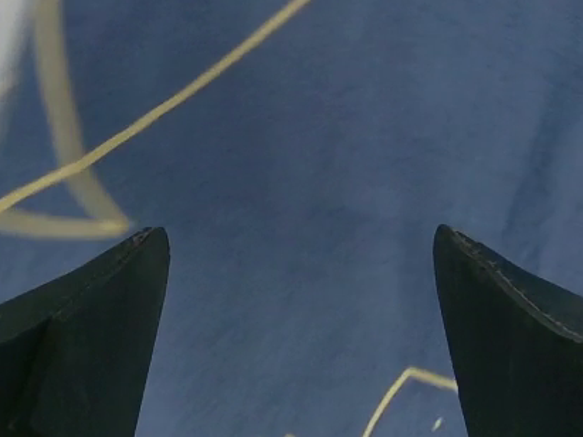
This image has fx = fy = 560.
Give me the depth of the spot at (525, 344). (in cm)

8.9 cm

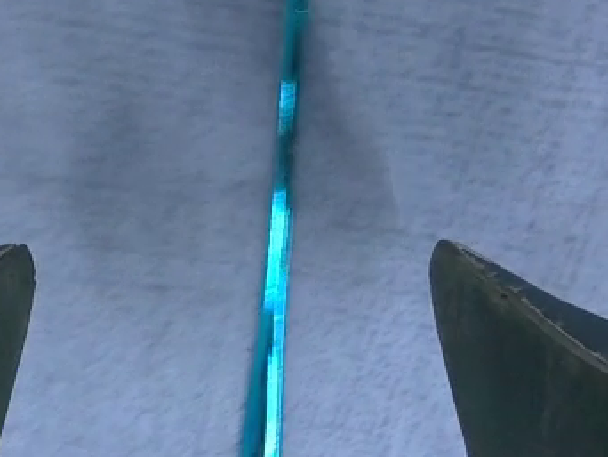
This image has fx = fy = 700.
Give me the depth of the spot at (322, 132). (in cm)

16.1 cm

